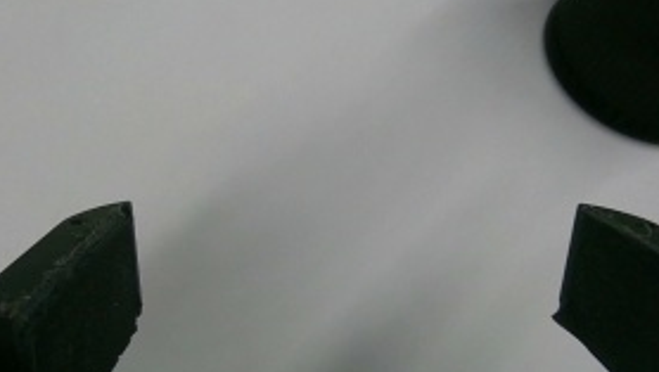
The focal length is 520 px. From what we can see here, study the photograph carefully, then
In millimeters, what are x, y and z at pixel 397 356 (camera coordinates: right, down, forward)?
(21, 53, 161)

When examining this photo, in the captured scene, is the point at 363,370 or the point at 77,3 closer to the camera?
the point at 363,370

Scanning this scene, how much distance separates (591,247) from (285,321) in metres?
0.10

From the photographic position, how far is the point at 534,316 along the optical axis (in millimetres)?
169

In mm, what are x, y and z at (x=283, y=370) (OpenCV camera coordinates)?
(-14, 57, 158)

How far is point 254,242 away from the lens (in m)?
0.17

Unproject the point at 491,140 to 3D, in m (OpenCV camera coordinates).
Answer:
(0.060, -0.017, 0.194)

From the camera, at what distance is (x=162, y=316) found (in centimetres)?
16.2

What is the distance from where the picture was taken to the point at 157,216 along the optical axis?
0.573 feet

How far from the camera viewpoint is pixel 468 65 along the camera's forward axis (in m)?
0.21

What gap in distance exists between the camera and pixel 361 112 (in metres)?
0.20

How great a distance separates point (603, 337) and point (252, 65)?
156mm

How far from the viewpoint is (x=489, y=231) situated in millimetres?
180

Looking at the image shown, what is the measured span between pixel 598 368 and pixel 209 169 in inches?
5.65

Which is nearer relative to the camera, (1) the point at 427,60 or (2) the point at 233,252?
(2) the point at 233,252

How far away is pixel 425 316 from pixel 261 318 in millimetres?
53

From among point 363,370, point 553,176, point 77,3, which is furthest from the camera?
point 77,3

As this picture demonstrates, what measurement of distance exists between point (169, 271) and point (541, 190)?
13.3 centimetres

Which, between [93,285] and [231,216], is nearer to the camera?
[93,285]

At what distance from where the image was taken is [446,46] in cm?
21.2

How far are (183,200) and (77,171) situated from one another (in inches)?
1.59

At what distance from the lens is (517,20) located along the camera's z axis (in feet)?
0.72

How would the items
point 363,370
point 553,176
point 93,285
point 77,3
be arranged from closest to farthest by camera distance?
point 93,285 → point 363,370 → point 553,176 → point 77,3
